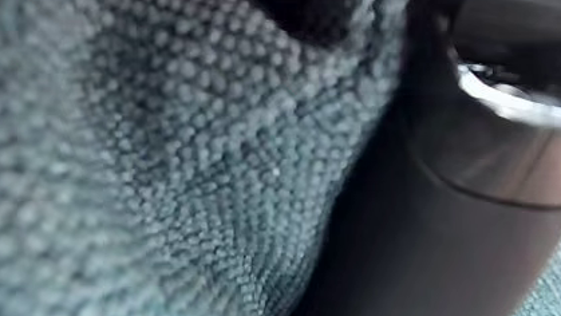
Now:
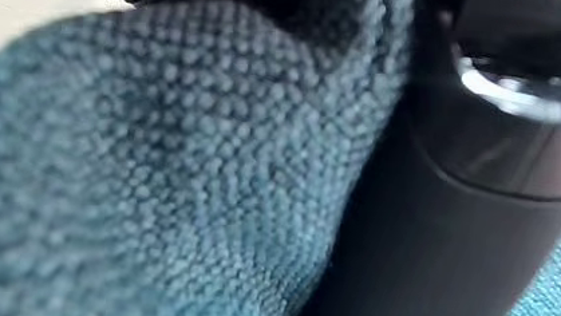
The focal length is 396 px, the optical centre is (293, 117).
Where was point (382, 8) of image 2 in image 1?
moved
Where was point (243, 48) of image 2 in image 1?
moved
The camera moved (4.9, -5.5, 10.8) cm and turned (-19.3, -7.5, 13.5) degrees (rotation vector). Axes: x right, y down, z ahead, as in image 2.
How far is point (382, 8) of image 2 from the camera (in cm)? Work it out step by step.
Same point in image 1: it moved, so can't triangulate
Depth: about 5.0 cm
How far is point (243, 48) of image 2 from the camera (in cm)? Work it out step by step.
Same point in image 1: it moved, so can't triangulate
Depth: about 4.9 cm
